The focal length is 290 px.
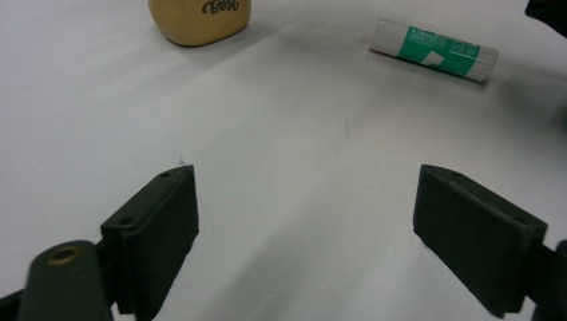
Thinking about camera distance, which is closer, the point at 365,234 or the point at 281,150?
the point at 365,234

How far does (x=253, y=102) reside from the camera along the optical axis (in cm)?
21.1

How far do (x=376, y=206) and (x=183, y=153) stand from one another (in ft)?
0.392

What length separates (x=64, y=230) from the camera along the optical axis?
0.145m

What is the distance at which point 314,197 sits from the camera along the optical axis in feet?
0.550

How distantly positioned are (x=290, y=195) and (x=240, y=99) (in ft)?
0.283

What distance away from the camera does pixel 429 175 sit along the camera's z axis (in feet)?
0.302

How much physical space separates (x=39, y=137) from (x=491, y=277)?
0.233m

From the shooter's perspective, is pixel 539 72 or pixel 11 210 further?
pixel 539 72

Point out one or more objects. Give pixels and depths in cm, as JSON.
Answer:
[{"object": "holder", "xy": [202, 20], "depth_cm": 22.4}, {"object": "green-and-white glue stick", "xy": [433, 50], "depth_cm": 23.3}]

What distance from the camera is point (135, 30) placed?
254 millimetres

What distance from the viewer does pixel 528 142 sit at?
0.684ft

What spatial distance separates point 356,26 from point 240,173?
20.6cm

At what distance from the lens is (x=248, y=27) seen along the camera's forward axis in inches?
10.62

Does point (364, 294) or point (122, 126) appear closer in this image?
point (364, 294)

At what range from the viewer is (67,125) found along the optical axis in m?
0.185

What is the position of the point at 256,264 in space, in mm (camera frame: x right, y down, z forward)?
(-14, 51, 143)

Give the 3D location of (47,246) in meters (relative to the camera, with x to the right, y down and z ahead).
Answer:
(-0.114, 0.042, 0.139)
